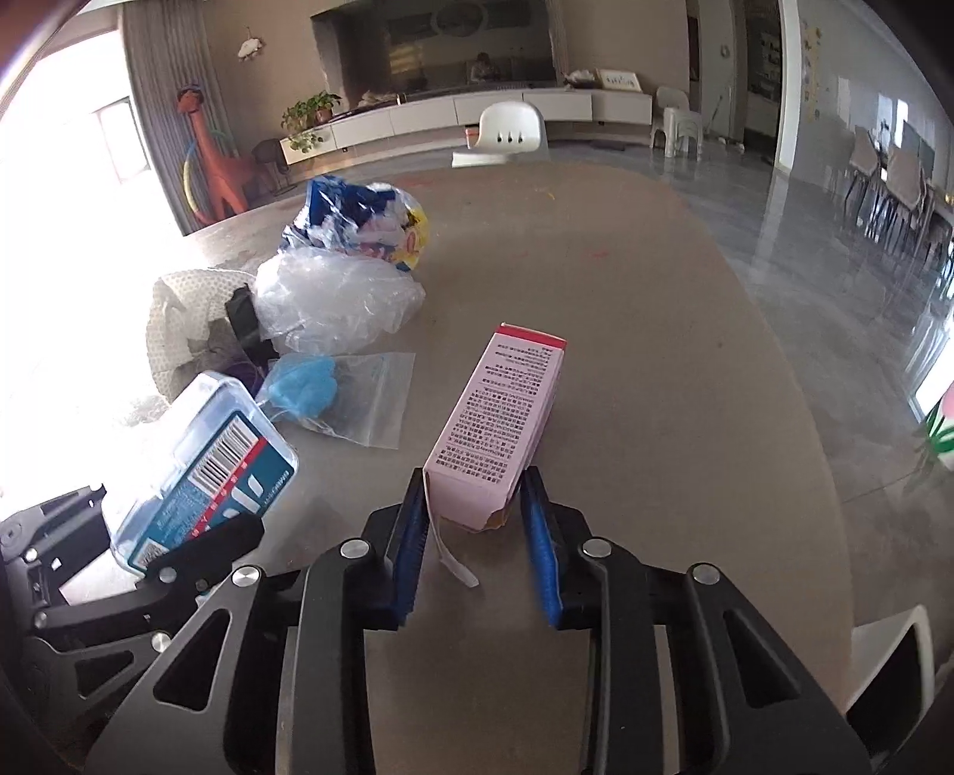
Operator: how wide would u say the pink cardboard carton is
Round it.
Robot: 3 cm, roughly.
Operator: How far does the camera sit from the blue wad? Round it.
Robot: Roughly 17 cm from the viewpoint.
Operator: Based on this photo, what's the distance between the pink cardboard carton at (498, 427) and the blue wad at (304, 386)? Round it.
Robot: That's roughly 11 cm.
